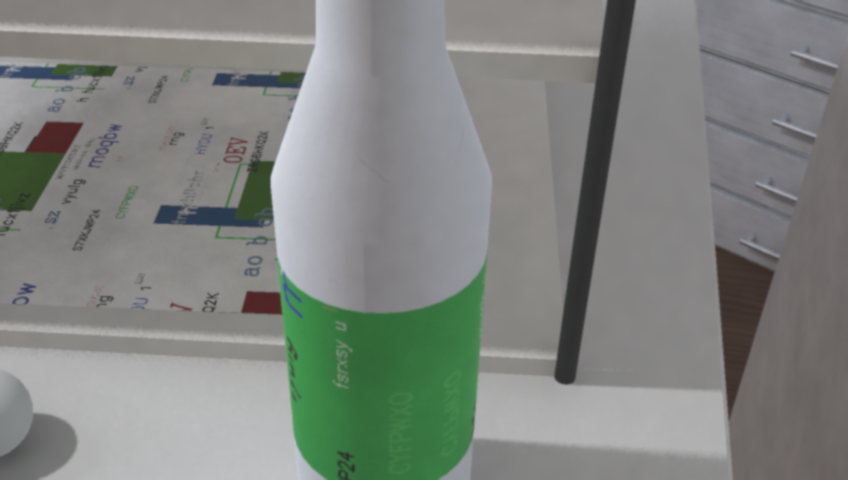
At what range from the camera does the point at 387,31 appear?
0.744 feet

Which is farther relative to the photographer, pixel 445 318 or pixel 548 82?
pixel 548 82

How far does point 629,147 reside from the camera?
541 mm

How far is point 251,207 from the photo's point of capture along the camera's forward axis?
1.556 feet

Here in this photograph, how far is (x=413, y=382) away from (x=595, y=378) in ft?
0.47

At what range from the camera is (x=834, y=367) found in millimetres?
773

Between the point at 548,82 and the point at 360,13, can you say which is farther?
the point at 548,82

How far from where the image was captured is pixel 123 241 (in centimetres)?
45.2

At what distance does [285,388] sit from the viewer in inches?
15.54

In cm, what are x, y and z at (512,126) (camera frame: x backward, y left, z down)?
(-53.8, -4.8, -6.2)

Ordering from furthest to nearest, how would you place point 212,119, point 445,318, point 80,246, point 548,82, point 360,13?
point 548,82, point 212,119, point 80,246, point 445,318, point 360,13

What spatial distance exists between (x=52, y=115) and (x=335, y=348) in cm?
33.4

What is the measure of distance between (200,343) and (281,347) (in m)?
0.03

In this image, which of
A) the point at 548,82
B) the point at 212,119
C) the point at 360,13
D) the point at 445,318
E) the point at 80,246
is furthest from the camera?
the point at 548,82

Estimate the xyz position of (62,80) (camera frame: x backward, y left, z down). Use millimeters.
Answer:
(-568, 207, -91)

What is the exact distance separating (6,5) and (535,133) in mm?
283

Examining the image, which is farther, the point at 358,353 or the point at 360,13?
the point at 358,353

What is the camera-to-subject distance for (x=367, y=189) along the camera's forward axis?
24.2 centimetres

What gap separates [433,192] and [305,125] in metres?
0.04

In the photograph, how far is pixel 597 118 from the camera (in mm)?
324

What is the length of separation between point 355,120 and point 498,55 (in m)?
0.09

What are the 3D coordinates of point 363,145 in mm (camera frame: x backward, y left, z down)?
(-238, 15, -23)

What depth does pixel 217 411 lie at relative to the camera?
0.38m
